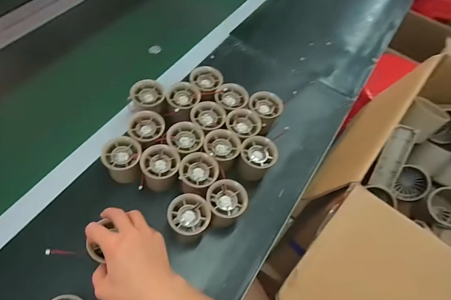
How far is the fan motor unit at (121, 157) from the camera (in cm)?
45.1
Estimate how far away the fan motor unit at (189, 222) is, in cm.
41.7
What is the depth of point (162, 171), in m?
0.420
